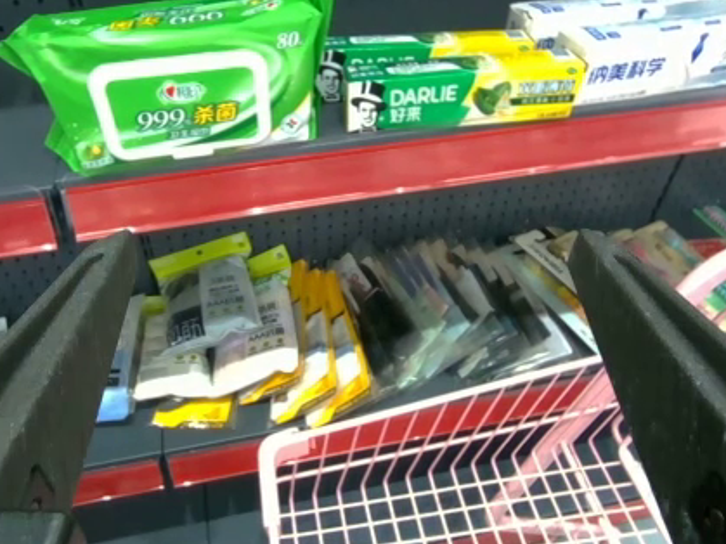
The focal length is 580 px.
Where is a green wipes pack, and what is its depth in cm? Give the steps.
Location: (175, 78)
Edge pixels: (47, 97), (320, 58)
Apparent size = √((320 - 47)² + (97 - 58)²) = 276 px
True size ≈ 18.2 cm
Distance = focal length · true size / apparent size = 580 · 18.2 / 276 = 38.2 cm
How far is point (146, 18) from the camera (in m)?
0.384
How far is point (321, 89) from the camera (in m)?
0.486
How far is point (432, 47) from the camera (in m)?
0.476
